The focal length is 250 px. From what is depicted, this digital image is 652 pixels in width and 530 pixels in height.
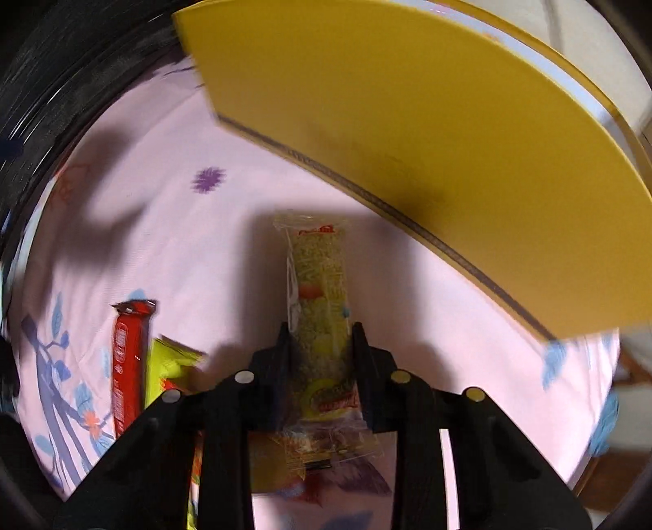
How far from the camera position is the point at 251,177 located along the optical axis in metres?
0.165

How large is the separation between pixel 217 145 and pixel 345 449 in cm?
22.7

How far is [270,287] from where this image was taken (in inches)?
5.46

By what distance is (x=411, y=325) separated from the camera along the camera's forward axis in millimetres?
129

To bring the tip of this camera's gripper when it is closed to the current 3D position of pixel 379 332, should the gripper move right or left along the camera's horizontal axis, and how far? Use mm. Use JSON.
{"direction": "right", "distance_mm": 28}

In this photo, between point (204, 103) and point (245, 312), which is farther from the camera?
point (204, 103)

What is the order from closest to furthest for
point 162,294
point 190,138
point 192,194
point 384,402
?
point 384,402
point 162,294
point 192,194
point 190,138

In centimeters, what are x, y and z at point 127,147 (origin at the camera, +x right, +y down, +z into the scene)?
(-22.1, -13.5, 19.3)

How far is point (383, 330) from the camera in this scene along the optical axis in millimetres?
129

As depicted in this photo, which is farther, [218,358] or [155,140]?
[155,140]

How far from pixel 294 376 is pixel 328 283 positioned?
44mm

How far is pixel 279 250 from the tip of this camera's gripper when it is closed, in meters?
0.056

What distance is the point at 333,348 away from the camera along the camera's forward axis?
103 mm

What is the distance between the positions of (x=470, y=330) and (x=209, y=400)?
13.5 cm

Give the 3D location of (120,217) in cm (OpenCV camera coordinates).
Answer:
(-17.5, -4.2, 16.0)

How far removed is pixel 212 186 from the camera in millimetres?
164

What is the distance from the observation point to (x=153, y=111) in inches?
8.39

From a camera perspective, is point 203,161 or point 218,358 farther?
point 203,161

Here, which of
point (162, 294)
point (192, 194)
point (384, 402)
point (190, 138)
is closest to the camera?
point (384, 402)

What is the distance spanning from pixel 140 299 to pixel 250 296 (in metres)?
0.083

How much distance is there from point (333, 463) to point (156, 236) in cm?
18.2

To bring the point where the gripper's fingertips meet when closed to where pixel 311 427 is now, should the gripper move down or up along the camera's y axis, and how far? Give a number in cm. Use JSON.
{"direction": "down", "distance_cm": 3.4}

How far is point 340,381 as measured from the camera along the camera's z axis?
99 millimetres

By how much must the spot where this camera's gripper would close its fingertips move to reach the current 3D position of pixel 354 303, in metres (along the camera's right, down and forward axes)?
(0.016, -0.017, 0.005)

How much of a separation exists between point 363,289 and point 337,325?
0.036 m

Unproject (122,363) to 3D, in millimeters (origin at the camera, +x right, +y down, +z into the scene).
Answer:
(-124, 59, 108)

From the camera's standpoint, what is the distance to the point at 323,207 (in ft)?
0.508
